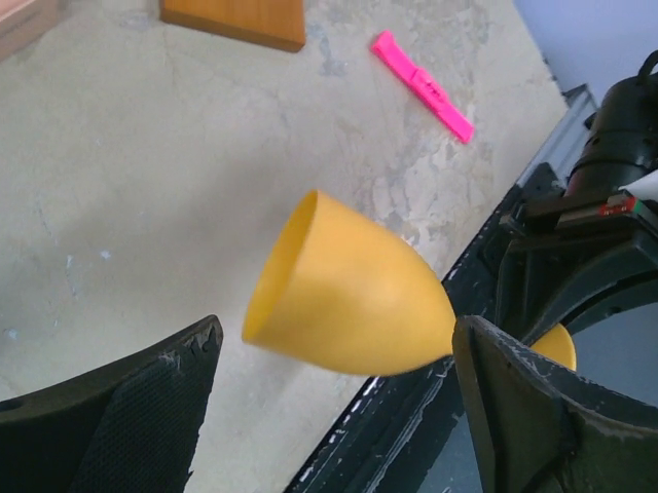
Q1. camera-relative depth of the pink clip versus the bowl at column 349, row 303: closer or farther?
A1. Farther.

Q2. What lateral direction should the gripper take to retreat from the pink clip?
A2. Left.

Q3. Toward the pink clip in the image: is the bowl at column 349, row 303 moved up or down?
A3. Up.

